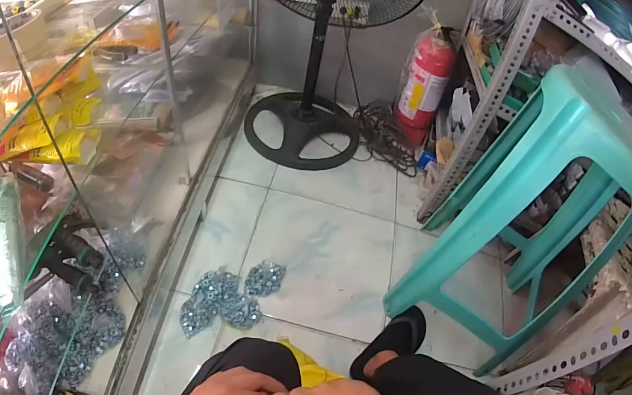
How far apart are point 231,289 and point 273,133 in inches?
24.12

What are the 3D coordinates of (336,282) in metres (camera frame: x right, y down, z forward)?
(0.059, 0.226, 0.977)

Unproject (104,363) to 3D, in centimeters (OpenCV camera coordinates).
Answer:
(-40.7, 31.6, 57.9)

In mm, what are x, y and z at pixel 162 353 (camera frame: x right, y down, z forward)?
(-349, 358, 745)

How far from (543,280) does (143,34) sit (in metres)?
1.318

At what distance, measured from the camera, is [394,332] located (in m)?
0.847

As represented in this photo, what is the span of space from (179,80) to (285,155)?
0.486 metres

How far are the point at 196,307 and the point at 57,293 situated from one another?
348mm

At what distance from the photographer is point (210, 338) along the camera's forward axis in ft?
2.603

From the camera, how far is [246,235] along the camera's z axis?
1.013 meters

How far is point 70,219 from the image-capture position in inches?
21.24

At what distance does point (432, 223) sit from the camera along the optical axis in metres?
1.128

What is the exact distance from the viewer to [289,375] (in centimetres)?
46.8

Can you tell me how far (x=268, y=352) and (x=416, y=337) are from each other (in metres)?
0.521

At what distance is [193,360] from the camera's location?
745 mm

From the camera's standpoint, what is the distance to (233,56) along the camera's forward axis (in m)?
1.138

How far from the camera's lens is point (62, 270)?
19.78 inches
